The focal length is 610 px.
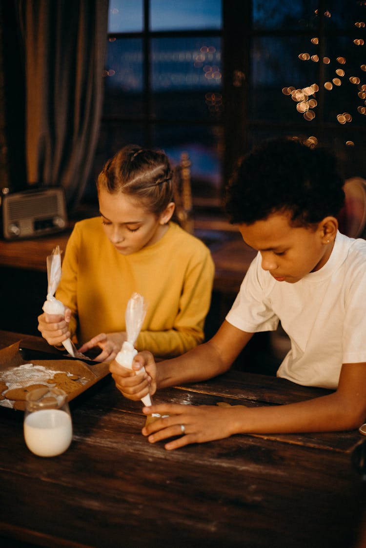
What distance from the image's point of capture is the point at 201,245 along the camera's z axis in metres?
2.02

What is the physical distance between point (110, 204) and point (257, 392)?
70cm

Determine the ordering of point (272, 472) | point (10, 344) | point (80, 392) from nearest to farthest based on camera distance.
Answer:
point (272, 472) → point (80, 392) → point (10, 344)

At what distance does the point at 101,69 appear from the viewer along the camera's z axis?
3.28 m

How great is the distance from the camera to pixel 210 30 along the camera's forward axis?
3.20 m

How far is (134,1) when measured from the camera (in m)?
3.34

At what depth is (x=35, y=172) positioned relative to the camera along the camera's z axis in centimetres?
344

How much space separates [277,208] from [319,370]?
519mm

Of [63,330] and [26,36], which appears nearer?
[63,330]

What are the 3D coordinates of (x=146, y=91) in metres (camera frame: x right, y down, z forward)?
(-0.21, -1.04, 3.46)

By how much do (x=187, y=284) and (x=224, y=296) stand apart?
654 mm

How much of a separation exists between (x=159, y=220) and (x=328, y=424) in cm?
87

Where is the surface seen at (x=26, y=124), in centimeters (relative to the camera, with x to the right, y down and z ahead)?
(-91, -87, 354)

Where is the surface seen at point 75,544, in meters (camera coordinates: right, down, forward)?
(-0.17, 0.43, 0.97)

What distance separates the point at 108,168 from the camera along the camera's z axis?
1825 mm

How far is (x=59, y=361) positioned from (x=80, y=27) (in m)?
2.27

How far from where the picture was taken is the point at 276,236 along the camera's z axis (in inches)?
51.2

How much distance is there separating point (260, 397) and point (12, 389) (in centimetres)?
59

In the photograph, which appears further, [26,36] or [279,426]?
[26,36]

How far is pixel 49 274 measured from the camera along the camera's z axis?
5.26 ft

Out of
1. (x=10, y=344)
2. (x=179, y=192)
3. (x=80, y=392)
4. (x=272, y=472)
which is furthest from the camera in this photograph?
(x=179, y=192)

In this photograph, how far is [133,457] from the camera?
1.21 m

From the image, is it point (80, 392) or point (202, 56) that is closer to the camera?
point (80, 392)
